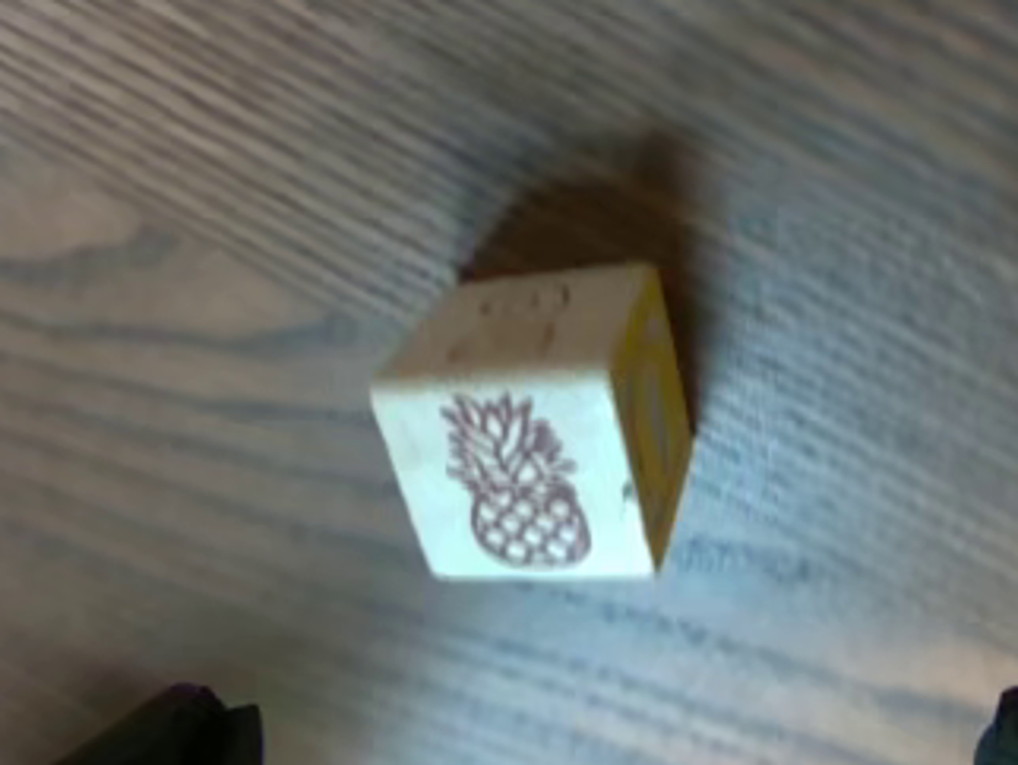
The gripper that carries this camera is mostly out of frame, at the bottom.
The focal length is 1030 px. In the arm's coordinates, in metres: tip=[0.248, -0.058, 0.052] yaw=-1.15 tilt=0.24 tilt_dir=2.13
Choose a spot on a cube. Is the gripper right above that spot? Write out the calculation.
Cube: pixel (529, 403)
Where the gripper would land: (635, 548)
Gap right in the image ~ -0.012 m
Gap up in the image ~ 0.019 m
Image right, in the arm's axes = (cos(yaw), sin(yaw)) = (cos(-1.15), sin(-1.15)) = (0.408, -0.913)
Image up, in the arm's axes = (-sin(yaw), cos(yaw)) = (0.913, 0.408)
Move = gap right * image right + gap up * image up = -0.012 * (0.408, -0.913) + 0.019 * (0.913, 0.408) = (0.012, 0.019) m
Goal = tip + move = (0.248, -0.058) + (0.012, 0.019) = (0.260, -0.039) m
Distance to move = sqrt(0.012**2 + 0.019**2) = 0.022 m
Lined up (within 0.02 m)? 0.022 >= 0.02, so no
